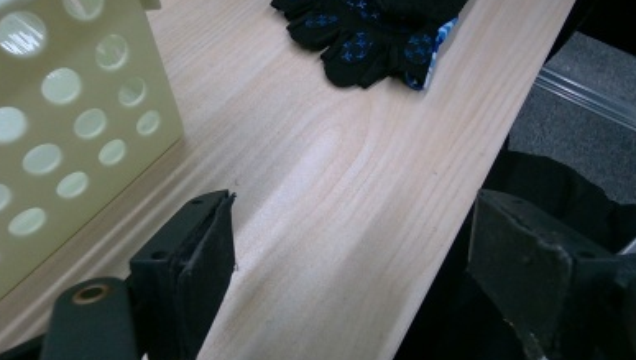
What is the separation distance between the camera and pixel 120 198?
0.131 m

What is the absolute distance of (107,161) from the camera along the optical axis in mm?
116

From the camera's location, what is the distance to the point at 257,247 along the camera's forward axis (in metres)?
0.126

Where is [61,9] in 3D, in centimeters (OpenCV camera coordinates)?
(-5.5, -3.7, 7.8)

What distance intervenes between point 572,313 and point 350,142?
10.2 cm

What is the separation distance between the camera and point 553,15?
0.205 metres

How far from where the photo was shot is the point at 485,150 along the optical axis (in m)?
0.154

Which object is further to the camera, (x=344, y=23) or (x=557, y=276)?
(x=344, y=23)

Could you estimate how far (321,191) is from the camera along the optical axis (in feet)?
0.455

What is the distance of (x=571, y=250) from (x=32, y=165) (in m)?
0.125

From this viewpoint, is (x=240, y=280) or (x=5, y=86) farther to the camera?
(x=240, y=280)

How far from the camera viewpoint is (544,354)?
66 mm

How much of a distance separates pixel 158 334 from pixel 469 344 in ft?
0.666

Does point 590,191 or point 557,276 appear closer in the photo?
point 557,276

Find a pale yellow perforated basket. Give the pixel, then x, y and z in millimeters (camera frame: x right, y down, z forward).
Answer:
(50,112), at (-67, -17, 89)

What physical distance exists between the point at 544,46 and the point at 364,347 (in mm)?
183

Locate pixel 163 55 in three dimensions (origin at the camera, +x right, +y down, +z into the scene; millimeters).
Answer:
(-71, -58, 166)

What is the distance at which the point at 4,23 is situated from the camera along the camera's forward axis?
0.070 m
